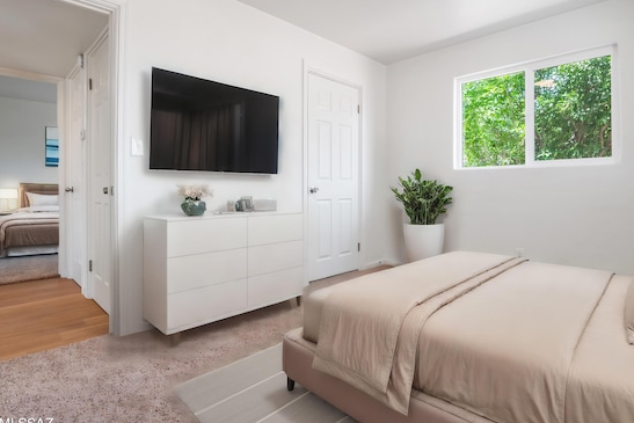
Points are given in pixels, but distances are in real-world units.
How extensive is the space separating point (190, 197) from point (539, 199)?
120 inches

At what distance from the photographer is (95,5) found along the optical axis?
7.32 feet

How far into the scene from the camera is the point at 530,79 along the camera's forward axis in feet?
11.1

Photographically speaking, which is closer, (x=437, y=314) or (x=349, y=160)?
(x=437, y=314)

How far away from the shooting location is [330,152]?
150 inches

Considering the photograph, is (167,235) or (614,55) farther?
(614,55)

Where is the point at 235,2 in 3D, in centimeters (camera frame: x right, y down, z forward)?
(-67, -173, 289)

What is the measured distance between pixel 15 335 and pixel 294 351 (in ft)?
6.76

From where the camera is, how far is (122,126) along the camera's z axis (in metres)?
2.39

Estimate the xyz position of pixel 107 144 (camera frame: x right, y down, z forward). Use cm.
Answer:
(-160, -52, 274)

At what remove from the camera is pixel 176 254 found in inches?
87.8

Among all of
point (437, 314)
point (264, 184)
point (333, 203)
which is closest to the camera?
point (437, 314)

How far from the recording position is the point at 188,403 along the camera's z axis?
1.68 meters

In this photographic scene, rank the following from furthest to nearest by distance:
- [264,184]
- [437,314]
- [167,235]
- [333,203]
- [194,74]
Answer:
[333,203], [264,184], [194,74], [167,235], [437,314]

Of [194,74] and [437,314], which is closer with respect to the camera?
[437,314]

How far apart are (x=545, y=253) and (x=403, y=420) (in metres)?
2.70

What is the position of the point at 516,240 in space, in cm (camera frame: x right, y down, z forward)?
(194, 28, 343)

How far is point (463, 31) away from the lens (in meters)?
3.43

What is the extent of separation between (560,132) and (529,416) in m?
3.07

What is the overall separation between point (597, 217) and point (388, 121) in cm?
239

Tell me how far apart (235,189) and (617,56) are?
3360mm

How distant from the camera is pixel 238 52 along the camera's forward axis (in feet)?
9.65

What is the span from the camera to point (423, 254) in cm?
378
